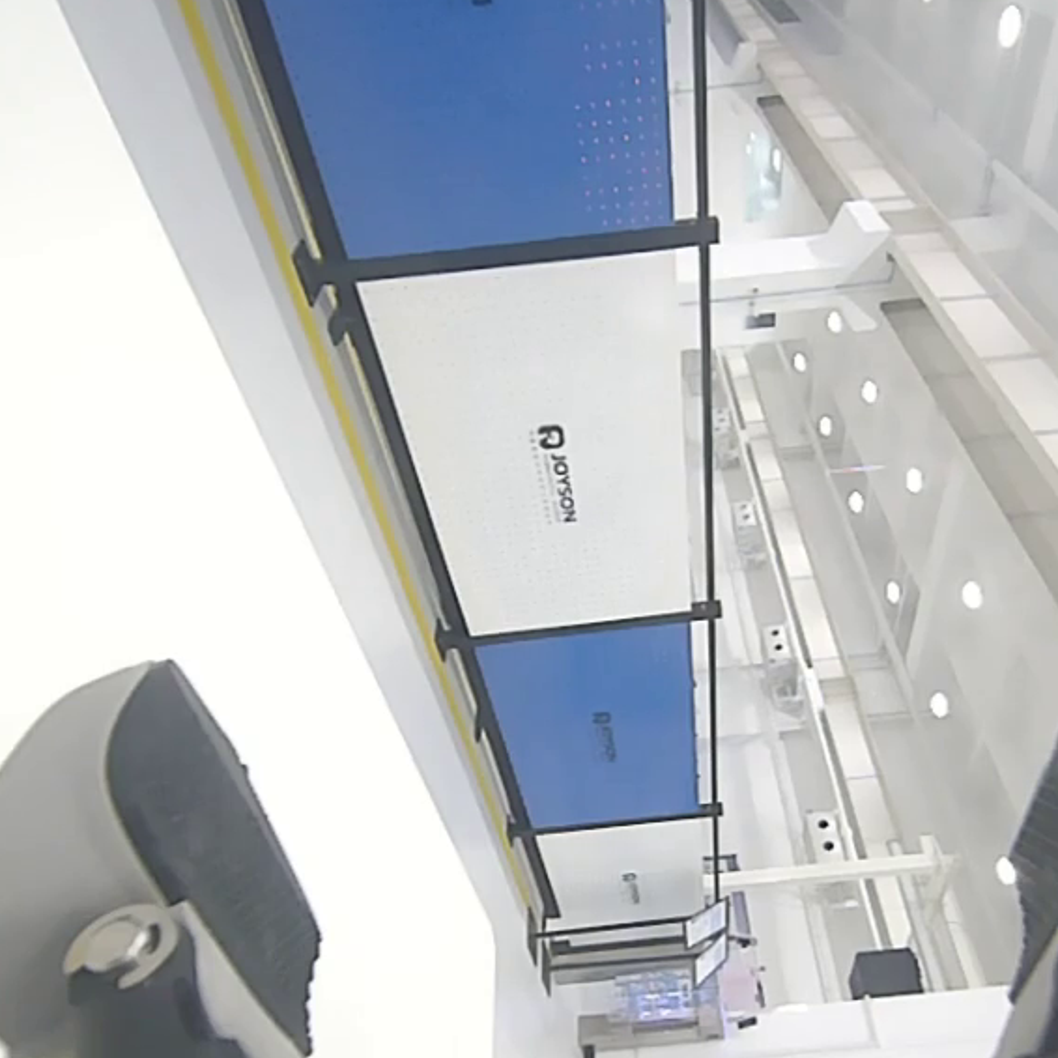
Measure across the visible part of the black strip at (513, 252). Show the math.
Real size ≈ 89.2 cm
Opposite edges: (323, 274), (718, 229)
Size in the image = √((718 − 323)² + (274 − 229)²) = 398 px
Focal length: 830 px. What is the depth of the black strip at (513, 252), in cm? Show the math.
Distance from the camera = focal length × real size / size in the image = 830 × 89.2 / 398 = 186.0 cm
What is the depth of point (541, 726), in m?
2.751
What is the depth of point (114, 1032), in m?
0.071
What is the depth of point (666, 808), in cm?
304.9
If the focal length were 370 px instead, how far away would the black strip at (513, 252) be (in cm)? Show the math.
Distance from the camera = focal length × real size / size in the image = 370 × 89.2 / 398 = 82.9 cm
